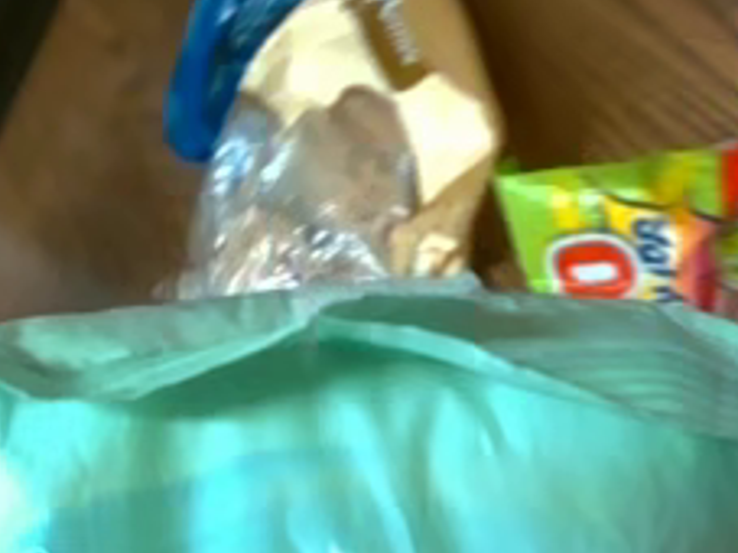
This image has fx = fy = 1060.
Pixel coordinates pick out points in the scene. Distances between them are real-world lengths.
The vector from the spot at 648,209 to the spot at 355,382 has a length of 7.7in.
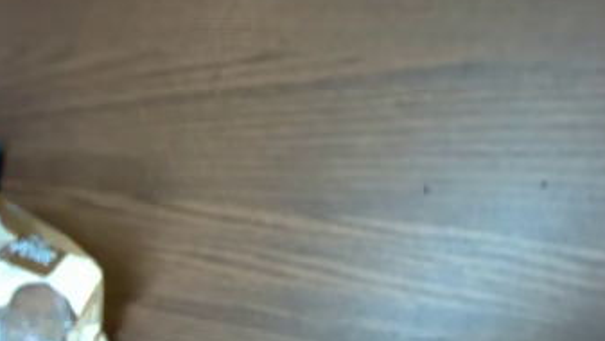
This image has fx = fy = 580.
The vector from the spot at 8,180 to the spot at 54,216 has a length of 2.3in.
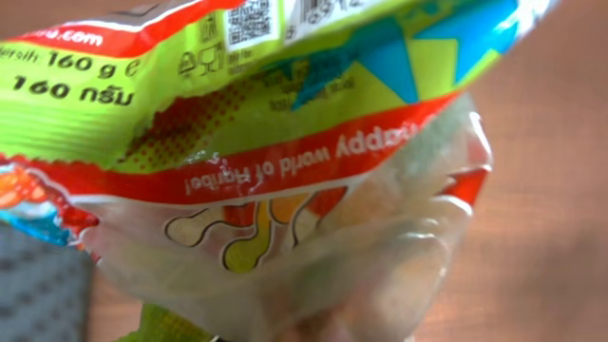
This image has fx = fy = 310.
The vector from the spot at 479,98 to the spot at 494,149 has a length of 3.1in.
